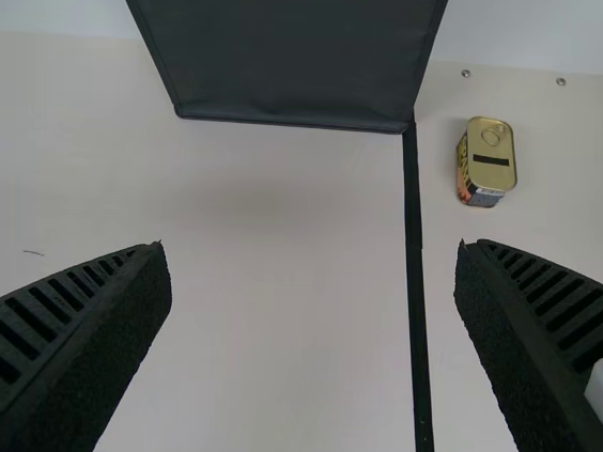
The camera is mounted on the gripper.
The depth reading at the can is 48.1 cm.
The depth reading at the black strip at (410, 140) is 54.0 cm.
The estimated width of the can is 6.5 cm.
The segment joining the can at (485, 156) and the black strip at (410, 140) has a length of 10.3 cm.
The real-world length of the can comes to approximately 10.8 cm.
